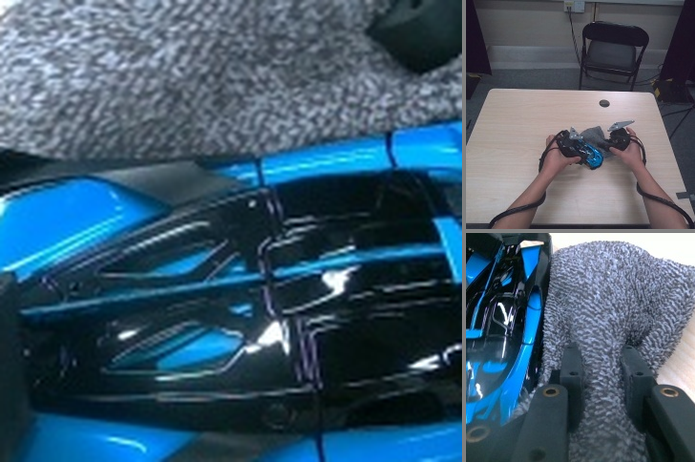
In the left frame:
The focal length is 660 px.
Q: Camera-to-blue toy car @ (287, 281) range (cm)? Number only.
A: 9.4
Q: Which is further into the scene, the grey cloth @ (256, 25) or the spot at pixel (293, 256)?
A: grey cloth @ (256, 25)
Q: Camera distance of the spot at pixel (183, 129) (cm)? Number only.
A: 12.8
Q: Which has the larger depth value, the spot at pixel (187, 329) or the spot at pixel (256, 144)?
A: spot at pixel (256, 144)
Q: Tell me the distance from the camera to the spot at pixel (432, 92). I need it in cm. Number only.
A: 13.2
